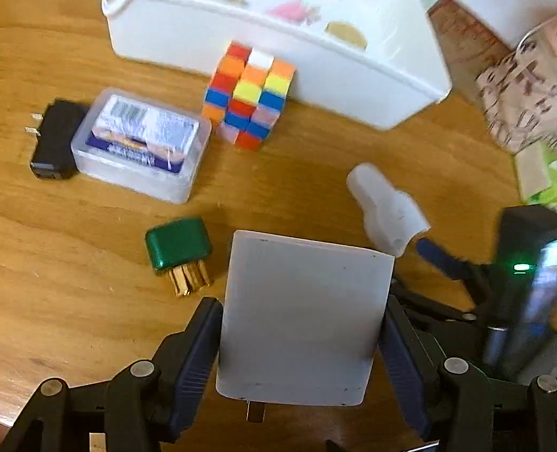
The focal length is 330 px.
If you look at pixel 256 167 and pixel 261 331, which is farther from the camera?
pixel 256 167

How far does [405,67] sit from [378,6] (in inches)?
5.82

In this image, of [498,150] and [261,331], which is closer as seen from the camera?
[261,331]

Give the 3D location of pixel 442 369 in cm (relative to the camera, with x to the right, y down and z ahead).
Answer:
(4.2, 3.8, 7.2)

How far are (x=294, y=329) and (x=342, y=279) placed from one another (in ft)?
0.07

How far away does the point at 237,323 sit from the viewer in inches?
3.89

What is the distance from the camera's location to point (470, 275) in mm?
234

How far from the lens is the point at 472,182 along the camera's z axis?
36.8 cm

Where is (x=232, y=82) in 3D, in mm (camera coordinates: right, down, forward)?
(-33, -99, 211)

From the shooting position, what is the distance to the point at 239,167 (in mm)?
256

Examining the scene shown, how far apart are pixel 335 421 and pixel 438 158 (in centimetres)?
30.6

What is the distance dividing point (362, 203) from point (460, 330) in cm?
14.6

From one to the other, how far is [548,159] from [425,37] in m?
0.29

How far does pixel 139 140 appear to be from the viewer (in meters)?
0.20

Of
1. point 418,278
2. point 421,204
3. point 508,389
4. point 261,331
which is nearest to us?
point 508,389

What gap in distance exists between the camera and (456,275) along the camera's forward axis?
250 mm

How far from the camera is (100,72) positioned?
9.21 inches

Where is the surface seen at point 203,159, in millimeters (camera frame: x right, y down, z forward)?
(-59, -52, 247)

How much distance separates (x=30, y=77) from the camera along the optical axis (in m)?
0.21

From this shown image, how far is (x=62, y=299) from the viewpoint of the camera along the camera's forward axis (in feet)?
0.59

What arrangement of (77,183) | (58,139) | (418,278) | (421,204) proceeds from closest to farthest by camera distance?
1. (58,139)
2. (77,183)
3. (418,278)
4. (421,204)

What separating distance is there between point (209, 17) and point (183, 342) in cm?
21.6

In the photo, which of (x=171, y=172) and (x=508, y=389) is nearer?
(x=508, y=389)
